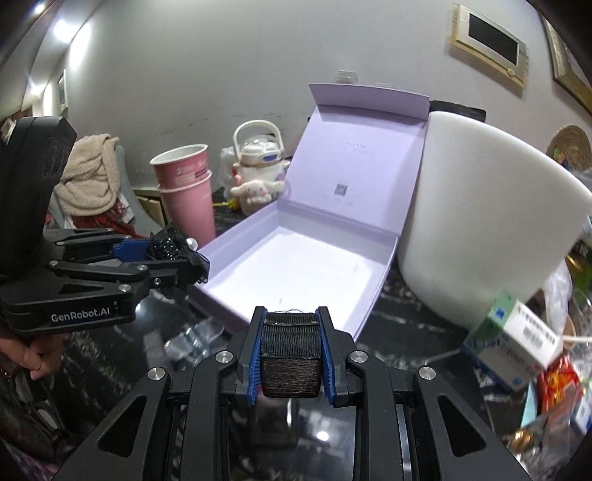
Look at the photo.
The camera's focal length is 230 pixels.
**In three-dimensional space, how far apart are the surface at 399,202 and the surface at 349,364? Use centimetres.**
roughly 29.8 centimetres

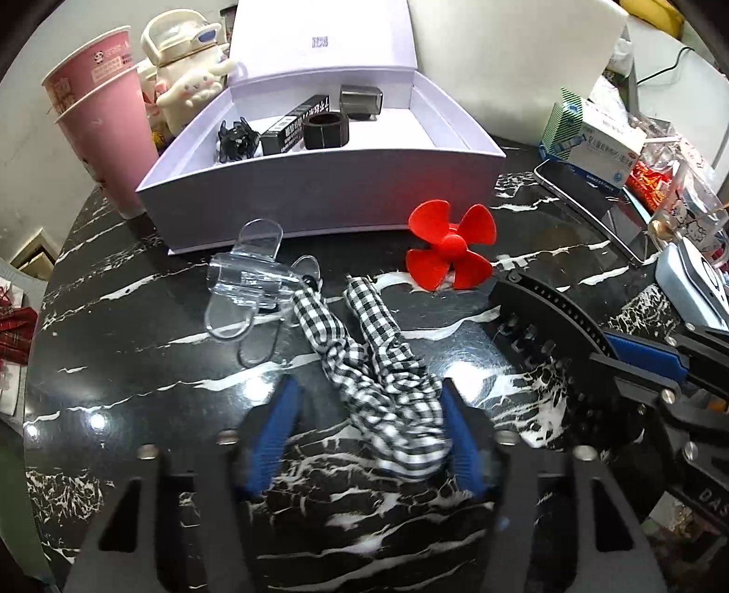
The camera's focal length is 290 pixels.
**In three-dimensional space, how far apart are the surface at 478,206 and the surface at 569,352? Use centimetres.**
roughly 8.4 centimetres

